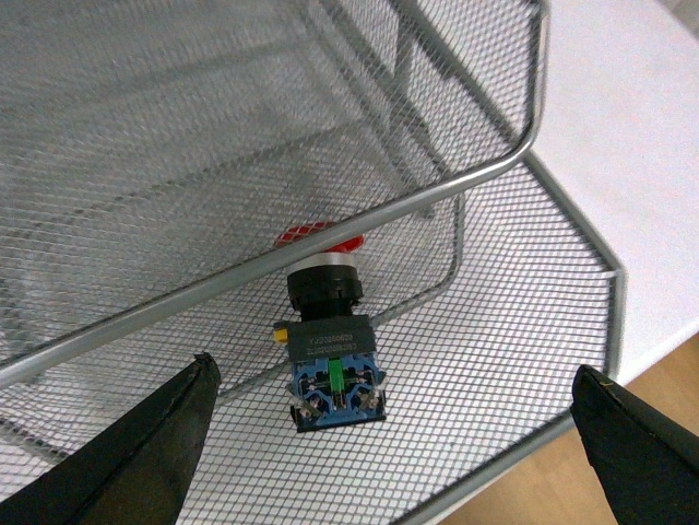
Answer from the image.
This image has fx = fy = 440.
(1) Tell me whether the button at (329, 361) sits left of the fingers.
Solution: Yep
